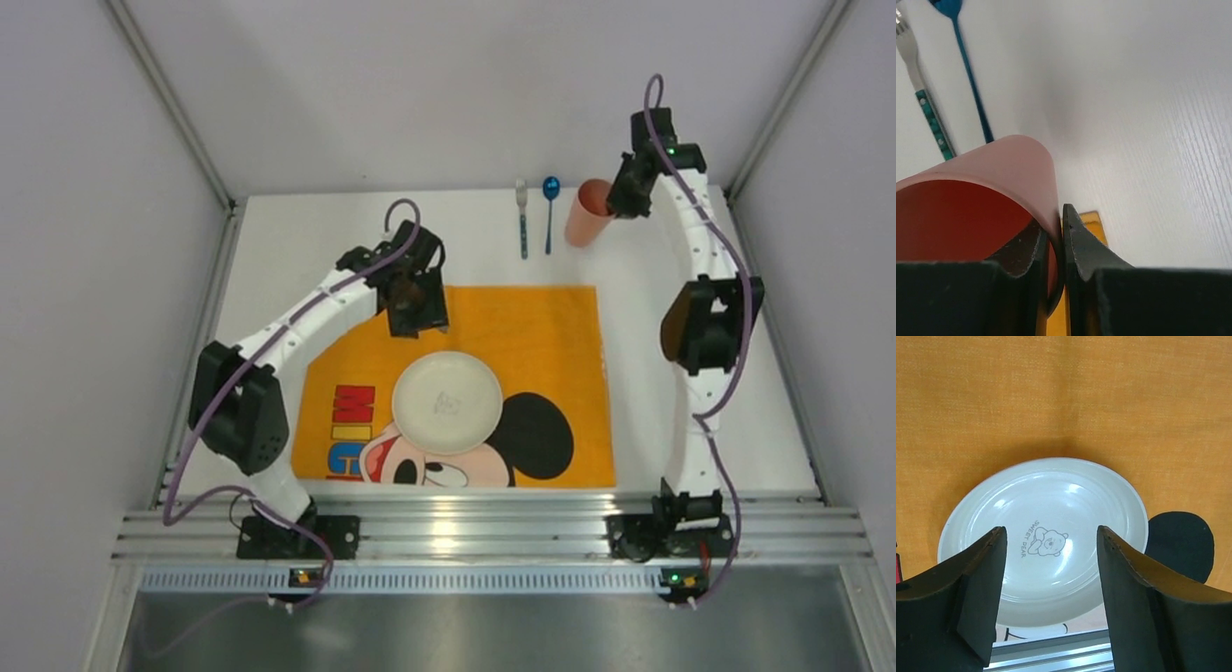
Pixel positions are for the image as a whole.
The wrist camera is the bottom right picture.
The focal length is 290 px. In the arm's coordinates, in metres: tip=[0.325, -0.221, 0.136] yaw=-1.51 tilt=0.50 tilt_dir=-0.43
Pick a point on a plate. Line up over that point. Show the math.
Plate: at (1045, 532)
Spot straight below the gripper: (1023, 472)
Offset right in the image ≈ 0.022 m
Offset up in the image ≈ -0.072 m
Image right, in the arm's axes = (cos(yaw), sin(yaw)) = (cos(-1.51), sin(-1.51)) = (0.061, -0.998)
Image up, in the arm's axes = (-sin(yaw), cos(yaw)) = (0.998, 0.061)
Move = offset right × image right + offset up × image up = 0.022 × (0.061, -0.998) + (-0.072) × (0.998, 0.061) = (-0.071, -0.026) m
Target = tip + move = (0.325, -0.221) + (-0.071, -0.026) = (0.254, -0.247) m
Distance to move = √((-0.071)² + (-0.026)²) = 0.076 m
Lined up before the move (within 0.02 m)? 0.076 ≥ 0.02, so no
